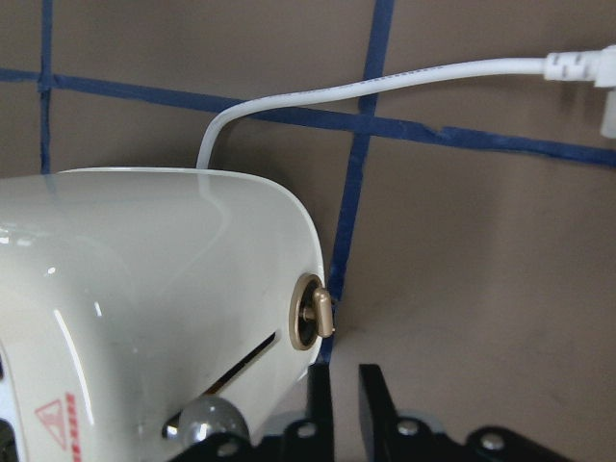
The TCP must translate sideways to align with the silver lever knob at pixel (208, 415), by 0.042 m left.
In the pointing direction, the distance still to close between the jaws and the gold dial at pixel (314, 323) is 0.069 m.
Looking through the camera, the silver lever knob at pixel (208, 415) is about 0.131 m away.
